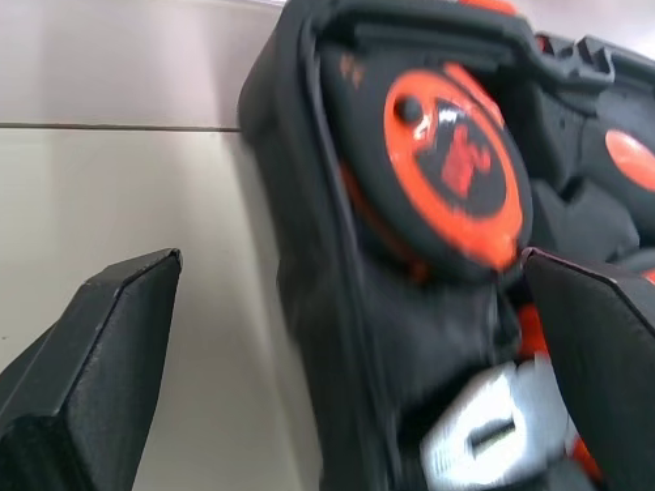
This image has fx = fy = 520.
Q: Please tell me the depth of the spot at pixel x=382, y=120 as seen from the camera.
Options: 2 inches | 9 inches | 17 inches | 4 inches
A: 4 inches
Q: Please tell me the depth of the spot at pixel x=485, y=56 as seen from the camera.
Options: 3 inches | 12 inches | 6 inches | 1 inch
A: 6 inches
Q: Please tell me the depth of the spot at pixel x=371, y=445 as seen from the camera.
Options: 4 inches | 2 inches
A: 4 inches
